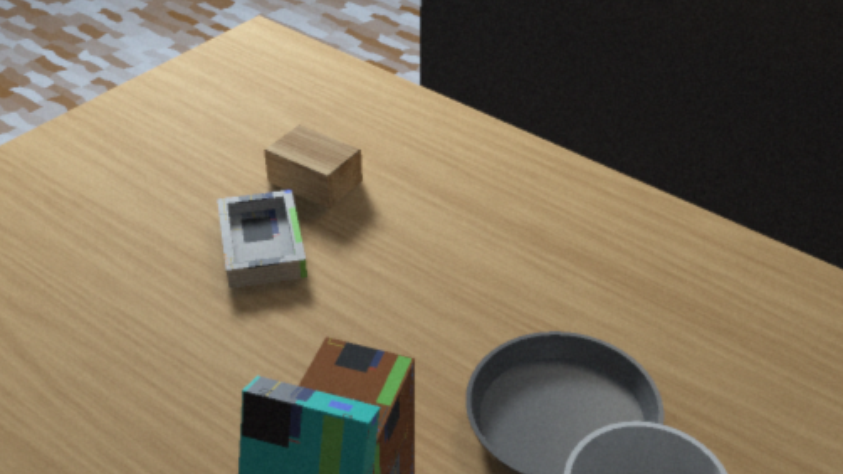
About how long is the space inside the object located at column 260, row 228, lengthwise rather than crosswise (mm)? 67 mm
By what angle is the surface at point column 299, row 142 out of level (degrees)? 0°
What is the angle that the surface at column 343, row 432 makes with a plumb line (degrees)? 20°
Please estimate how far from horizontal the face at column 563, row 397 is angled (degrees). 0°
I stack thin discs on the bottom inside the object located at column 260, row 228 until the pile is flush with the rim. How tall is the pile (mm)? 11 mm
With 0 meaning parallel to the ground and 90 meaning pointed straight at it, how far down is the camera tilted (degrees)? 40°
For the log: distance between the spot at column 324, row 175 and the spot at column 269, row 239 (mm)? 63 mm
